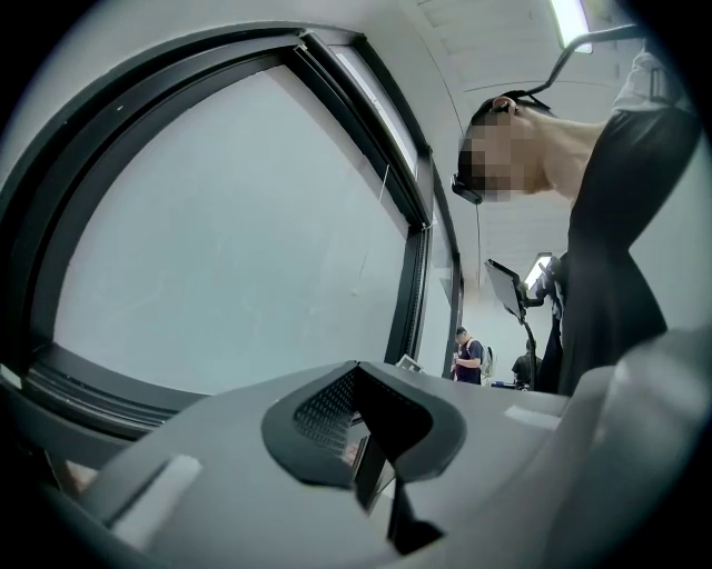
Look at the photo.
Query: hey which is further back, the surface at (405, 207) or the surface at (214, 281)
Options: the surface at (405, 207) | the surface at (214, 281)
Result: the surface at (405, 207)
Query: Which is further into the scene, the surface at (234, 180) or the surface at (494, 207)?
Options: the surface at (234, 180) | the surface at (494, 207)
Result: the surface at (494, 207)
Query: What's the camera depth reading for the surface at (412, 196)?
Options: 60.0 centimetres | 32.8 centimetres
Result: 60.0 centimetres
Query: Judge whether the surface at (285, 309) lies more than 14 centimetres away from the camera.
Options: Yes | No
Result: Yes
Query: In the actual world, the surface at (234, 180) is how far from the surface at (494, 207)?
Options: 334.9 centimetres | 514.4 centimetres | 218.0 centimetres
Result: 218.0 centimetres
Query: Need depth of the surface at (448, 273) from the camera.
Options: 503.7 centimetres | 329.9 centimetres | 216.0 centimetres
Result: 216.0 centimetres
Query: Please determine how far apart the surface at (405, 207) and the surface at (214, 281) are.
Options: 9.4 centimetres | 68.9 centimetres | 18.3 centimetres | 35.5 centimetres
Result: 68.9 centimetres
